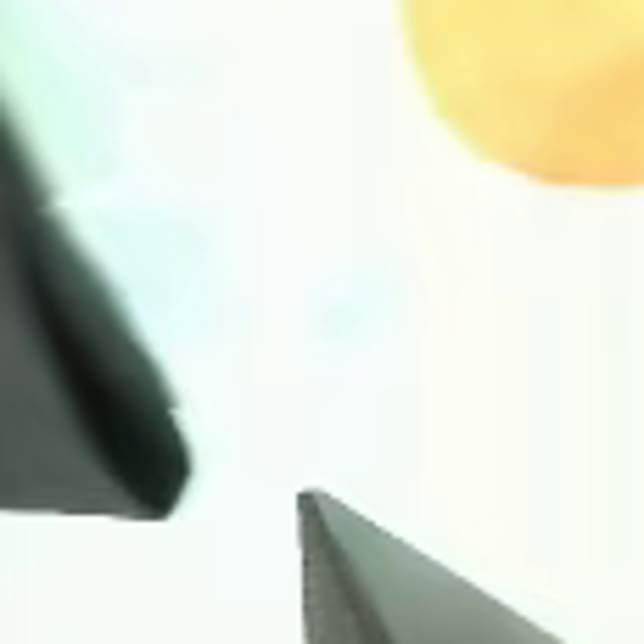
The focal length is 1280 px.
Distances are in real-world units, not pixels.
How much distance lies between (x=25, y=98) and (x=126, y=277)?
0.117ft

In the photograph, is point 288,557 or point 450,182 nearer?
point 450,182

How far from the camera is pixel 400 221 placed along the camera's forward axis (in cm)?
17.8

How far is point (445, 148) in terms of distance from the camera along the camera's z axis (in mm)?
167

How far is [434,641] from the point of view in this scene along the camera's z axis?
5.68 inches

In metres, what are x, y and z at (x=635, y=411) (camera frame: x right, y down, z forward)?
(0.043, 0.012, 0.188)

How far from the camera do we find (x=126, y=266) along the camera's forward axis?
8.13 inches

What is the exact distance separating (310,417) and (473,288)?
0.149 feet

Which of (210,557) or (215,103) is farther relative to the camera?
(210,557)

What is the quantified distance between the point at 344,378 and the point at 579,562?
48mm

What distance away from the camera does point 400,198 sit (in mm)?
176

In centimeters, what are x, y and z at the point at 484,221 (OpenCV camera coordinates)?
(2.1, -1.3, 17.3)

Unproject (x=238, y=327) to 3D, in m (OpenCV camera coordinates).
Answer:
(-0.013, 0.001, 0.207)

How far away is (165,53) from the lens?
173 millimetres

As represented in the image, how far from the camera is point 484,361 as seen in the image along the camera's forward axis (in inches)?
7.54

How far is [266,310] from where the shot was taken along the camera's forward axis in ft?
0.66

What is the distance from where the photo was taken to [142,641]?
0.30m

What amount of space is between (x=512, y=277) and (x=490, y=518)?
0.05 meters

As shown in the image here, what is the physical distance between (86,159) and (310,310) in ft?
0.14

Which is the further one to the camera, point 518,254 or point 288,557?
point 288,557

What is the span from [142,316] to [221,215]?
32 millimetres
